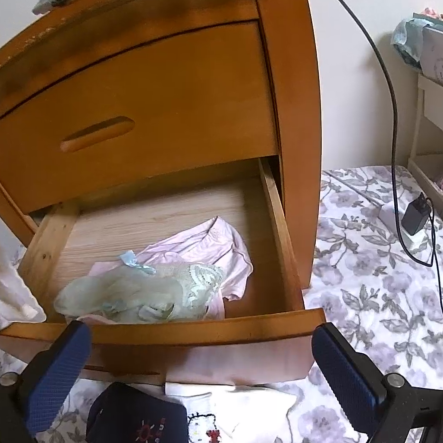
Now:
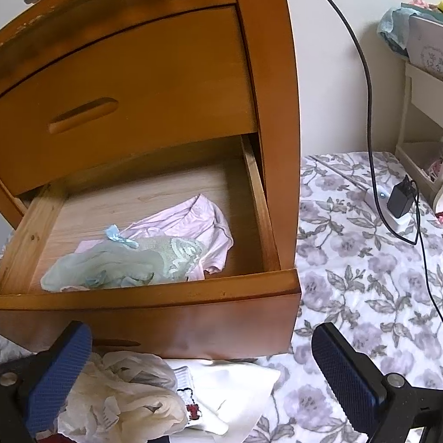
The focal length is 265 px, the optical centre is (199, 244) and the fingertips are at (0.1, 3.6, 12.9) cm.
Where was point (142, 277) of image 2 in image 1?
[161, 307]
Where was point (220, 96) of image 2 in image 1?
[240, 117]
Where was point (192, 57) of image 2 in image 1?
[212, 75]
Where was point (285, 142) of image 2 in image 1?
[306, 166]
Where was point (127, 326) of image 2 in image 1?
[147, 358]
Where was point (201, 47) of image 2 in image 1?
[222, 65]
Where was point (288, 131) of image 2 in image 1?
[310, 154]
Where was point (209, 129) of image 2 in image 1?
[229, 151]
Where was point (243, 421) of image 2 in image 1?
out of view
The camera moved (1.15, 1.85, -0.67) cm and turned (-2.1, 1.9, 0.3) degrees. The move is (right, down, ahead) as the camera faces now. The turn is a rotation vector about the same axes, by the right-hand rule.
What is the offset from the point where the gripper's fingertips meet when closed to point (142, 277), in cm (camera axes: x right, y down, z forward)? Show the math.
Same point in image 1: (161, 307)
Lens distortion: small
With the camera's turn undone = (161, 307) rotated by (2.1, -1.9, -0.3) degrees = (153, 297)
Disparity in y = 297 - 277 = 20 px
Pixels from centre = 297 - 244 = 53 px
Depth = (focal length × move down - pixels from centre × move ahead) / disparity = (265 × 1.85 - 53 × (-0.67)) / 20 = (490.25 - (-35.51)) / 20 = 525.76 / 20 = 26.3 cm
Right of the camera = (x - centre x) × depth / focal length = (142 - 199) × 26.3 / 265 = -5.7 cm
Down from the camera = (y - centre y) × depth / focal length = (277 - 244) × 26.3 / 265 = 3.3 cm
From the fingertips = (right, down, depth) - fingertips = (-5.7, 3.3, 26.3) - (0.1, 3.6, 12.9) = (-5.8, -0.3, 13.4) cm
Between the fingers? no
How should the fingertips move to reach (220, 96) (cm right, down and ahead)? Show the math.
Same point in image 1: (240, 117)
Lens distortion: too large to triangulate
Estimated depth ≈ 24.6 cm
Right of the camera ≈ 2.2 cm
Down from the camera ≈ -15.5 cm
From the fingertips = (right, down, depth) - fingertips = (2.2, -15.5, 24.6) - (0.1, 3.6, 12.9) = (2.1, -19.1, 11.7) cm
Between the fingers? no
